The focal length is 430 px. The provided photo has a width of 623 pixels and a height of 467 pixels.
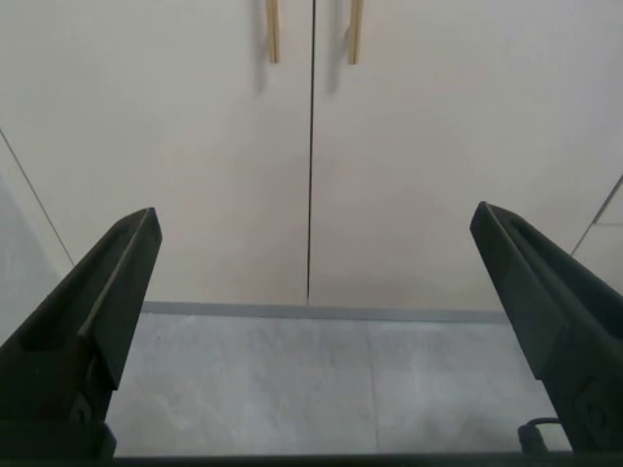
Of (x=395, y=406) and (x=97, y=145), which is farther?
(x=395, y=406)

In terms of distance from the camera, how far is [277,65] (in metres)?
0.441

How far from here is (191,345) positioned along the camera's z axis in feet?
2.611

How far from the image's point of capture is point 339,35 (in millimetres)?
419

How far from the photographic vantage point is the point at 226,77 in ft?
1.477

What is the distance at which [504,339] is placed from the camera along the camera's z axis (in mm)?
811

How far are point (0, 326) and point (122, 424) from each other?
25.4cm

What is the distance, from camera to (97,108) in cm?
47.7

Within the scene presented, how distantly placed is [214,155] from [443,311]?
53.6 cm

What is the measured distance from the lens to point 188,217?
59.3 cm

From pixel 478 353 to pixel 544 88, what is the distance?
0.506m

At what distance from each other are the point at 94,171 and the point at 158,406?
1.370 ft

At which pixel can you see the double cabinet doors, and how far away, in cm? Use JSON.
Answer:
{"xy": [310, 156], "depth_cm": 52.4}

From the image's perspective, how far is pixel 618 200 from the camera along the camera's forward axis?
55.7 centimetres

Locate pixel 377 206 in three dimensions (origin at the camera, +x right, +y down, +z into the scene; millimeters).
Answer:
(86, -35, 574)

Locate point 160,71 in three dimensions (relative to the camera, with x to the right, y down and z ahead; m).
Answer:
(-0.165, -0.175, 0.446)

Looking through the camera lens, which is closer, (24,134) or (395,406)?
(24,134)

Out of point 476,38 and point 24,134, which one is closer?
point 476,38
